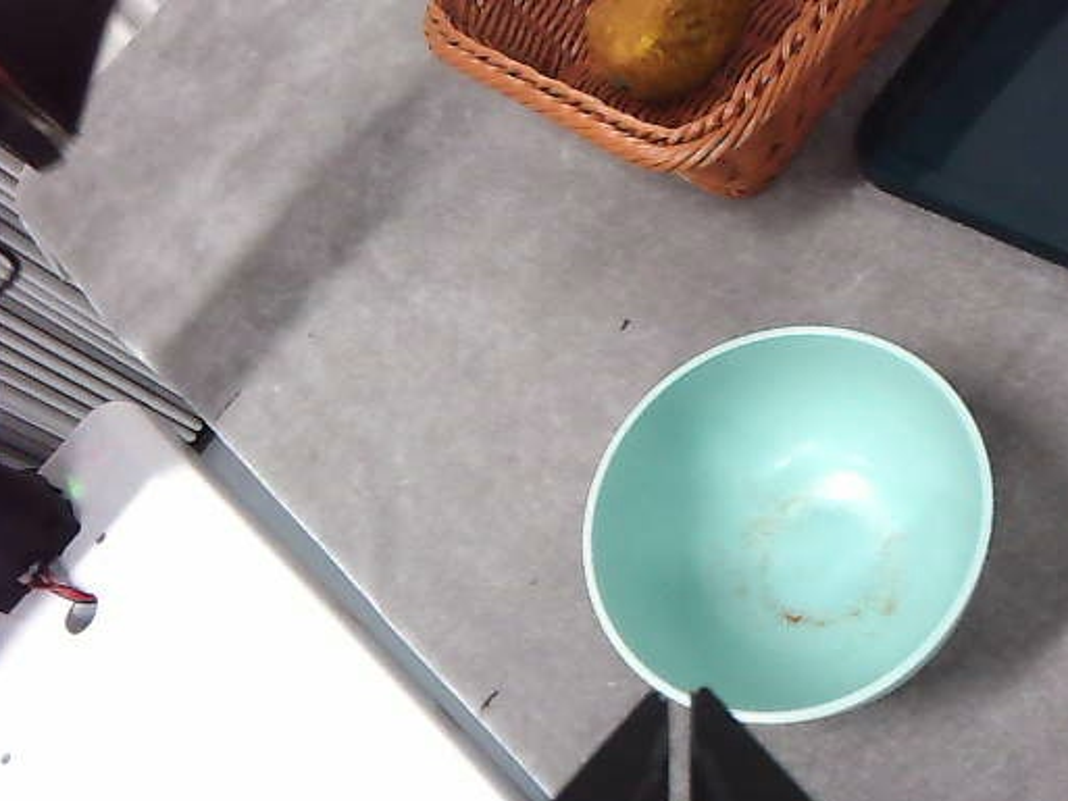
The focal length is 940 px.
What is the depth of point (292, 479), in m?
0.420
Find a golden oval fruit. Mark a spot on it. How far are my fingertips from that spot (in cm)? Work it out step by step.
Where the fingertips would meet: at (682, 721), depth ≈ 12.3 cm
Golden oval fruit: at (665, 36), depth ≈ 37.1 cm
Forward = object depth − fingertip depth = 37.1 − 12.3 = 24.8 cm
Right of the fingertips ≈ -0.5 cm
Down from the fingertips ≈ -21.1 cm
Straight-line distance = √(forward² + right² + down²) = √(24.8² + (-0.5)² + (-21.1)²) = 32.6 cm
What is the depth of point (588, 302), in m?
0.396
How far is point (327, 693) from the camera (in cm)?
36.7
